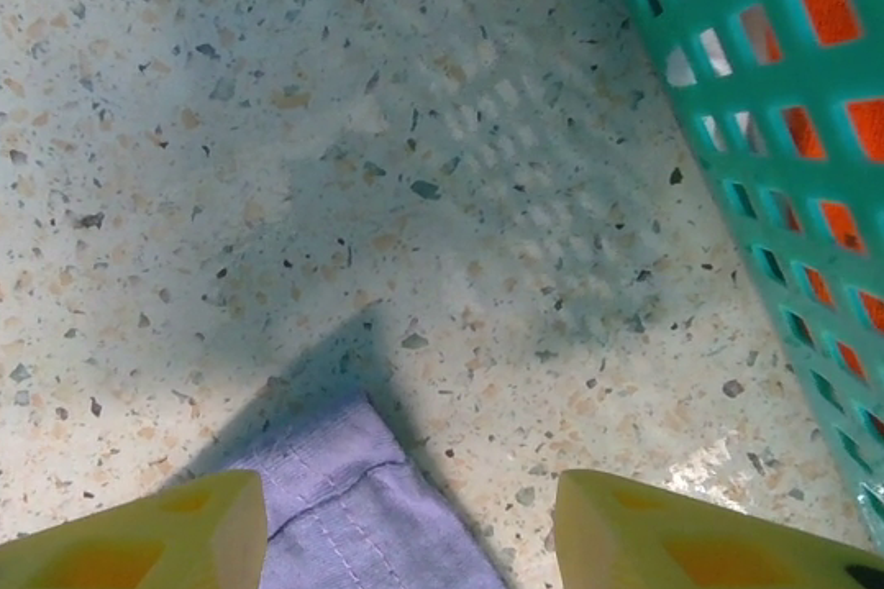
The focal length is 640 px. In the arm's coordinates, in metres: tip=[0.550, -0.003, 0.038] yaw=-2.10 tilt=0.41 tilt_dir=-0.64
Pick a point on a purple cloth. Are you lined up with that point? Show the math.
Purple cloth: pixel (371, 561)
Spot straight below the gripper: (404, 446)
Gap right in the picture ≈ -0.006 m
Gap up in the picture ≈ -0.022 m
Picture right, in the arm's axes = (cos(yaw), sin(yaw)) = (cos(-2.10), sin(-2.10)) = (-0.505, -0.863)
Picture up, in the arm's axes = (-sin(yaw), cos(yaw)) = (0.863, -0.505)
Move = gap right · picture right + gap up · picture up = -0.006 · (-0.505, -0.863) + (-0.022) · (0.863, -0.505) = (-0.016, 0.016) m
Target = tip + move = (0.550, -0.003) + (-0.016, 0.016) = (0.534, 0.013) m
Distance to move = √((-0.016)² + 0.016²) = 0.023 m
Lined up (within 0.02 m)? 0.023 ≥ 0.02, so no
